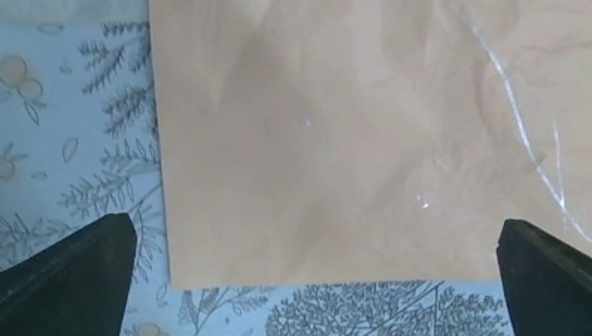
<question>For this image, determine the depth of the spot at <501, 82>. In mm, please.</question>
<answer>270</answer>
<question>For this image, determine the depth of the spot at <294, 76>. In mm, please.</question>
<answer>269</answer>
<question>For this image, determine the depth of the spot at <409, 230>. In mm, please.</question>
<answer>290</answer>
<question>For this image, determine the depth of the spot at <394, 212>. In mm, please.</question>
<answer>287</answer>
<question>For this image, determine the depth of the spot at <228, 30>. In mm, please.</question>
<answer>263</answer>
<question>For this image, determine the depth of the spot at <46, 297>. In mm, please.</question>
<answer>106</answer>
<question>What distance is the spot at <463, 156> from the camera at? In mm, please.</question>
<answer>280</answer>
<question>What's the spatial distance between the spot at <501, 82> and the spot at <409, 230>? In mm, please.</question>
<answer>77</answer>
